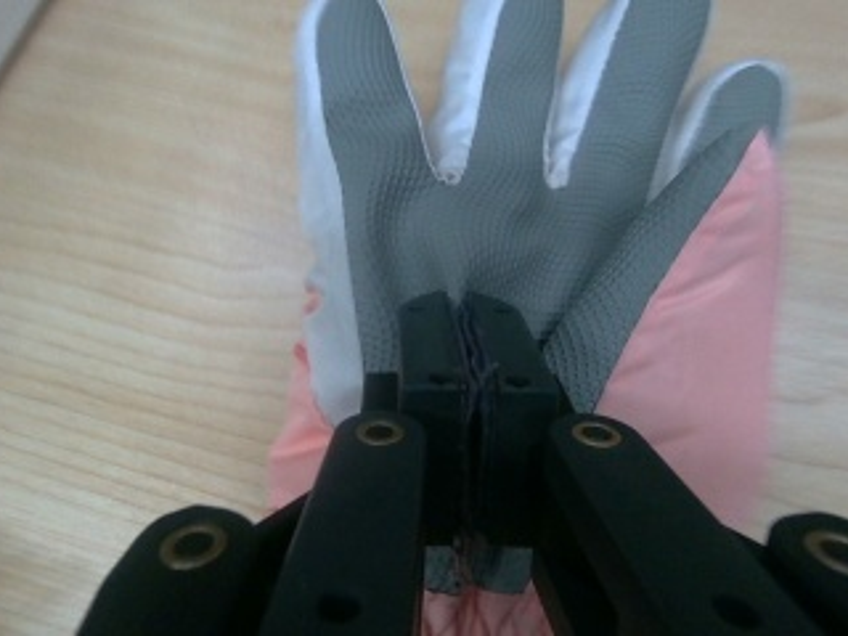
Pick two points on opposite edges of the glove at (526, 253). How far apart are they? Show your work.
Physical size ~ 12.6 cm
Edges: (314, 245), (778, 264)
Size in the image = sqrt((778 - 314)**2 + (264 - 245)**2) = 464 px
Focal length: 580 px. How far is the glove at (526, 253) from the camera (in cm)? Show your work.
Depth = focal length * physical size / size in the image = 580 * 12.6 / 464 = 15.8 cm
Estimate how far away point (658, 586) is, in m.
0.048
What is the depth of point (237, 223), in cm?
18.4
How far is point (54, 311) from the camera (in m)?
0.180
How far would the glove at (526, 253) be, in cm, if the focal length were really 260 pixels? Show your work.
Depth = focal length * physical size / size in the image = 260 * 12.6 / 464 = 7.1 cm
